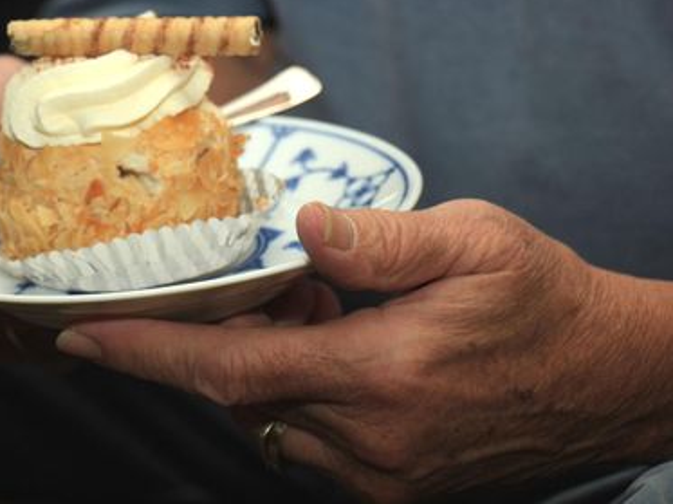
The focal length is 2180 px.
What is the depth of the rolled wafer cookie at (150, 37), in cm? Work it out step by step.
Edges: (6, 35), (262, 35)
Real size ≈ 7.5 cm
Apparent size = 262 − 6 = 256 px
Distance = focal length × real size / apparent size = 2180 × 7.5 / 256 = 63.9 cm
